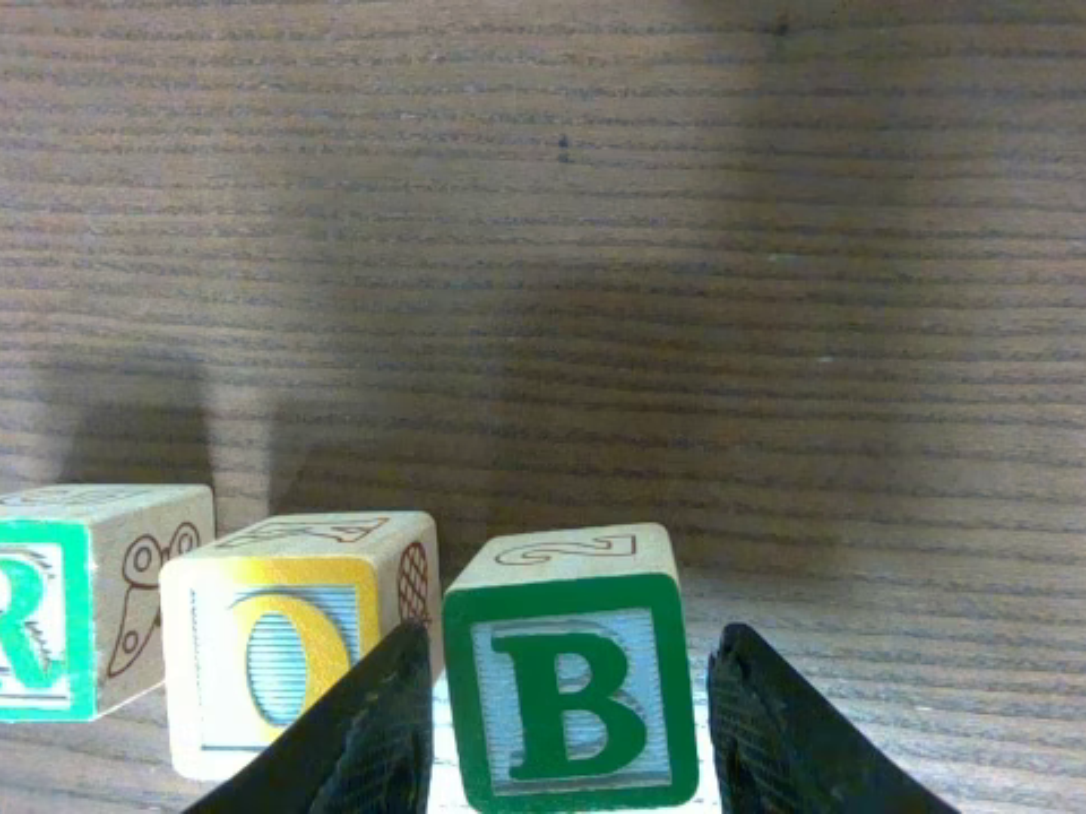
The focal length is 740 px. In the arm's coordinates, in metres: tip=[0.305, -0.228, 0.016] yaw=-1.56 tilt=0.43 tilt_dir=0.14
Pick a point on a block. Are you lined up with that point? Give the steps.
Block: at (571, 699)
Spot straight below the gripper: (558, 667)
Offset right in the picture ≈ 0.002 m
Offset up in the picture ≈ 0.000 m
Picture right, in the arm's axes = (cos(yaw), sin(yaw)) = (cos(-1.56), sin(-1.56)) = (0.011, -1.000)
Picture up, in the arm's axes = (-sin(yaw), cos(yaw)) = (1.000, 0.011)
Move = offset right · picture right + offset up · picture up = 0.002 · (0.011, -1.000) + 0.000 · (1.000, 0.011) = (0.000, -0.002) m
Goal = tip + move = (0.305, -0.228) + (0.000, -0.002) = (0.305, -0.230) m
Distance to move = √(0.000² + (-0.002)²) = 0.002 m
Lined up (within 0.02 m)? 0.002 < 0.02, so yes
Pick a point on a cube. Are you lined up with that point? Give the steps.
Cube: at (283, 600)
Spot straight below the gripper: (558, 667)
Offset right in the picture ≈ -0.035 m
Offset up in the picture ≈ 0.008 m
Picture right, in the arm's axes = (cos(yaw), sin(yaw)) = (cos(-1.56), sin(-1.56)) = (0.011, -1.000)
Picture up, in the arm's axes = (-sin(yaw), cos(yaw)) = (1.000, 0.011)
Move = offset right · picture right + offset up · picture up = -0.035 · (0.011, -1.000) + 0.008 · (1.000, 0.011) = (0.008, 0.035) m
Goal = tip + move = (0.305, -0.228) + (0.008, 0.035) = (0.313, -0.193) m
Distance to move = √(0.008² + 0.035²) = 0.036 m
Lined up (within 0.02 m)? 0.036 ≥ 0.02, so no
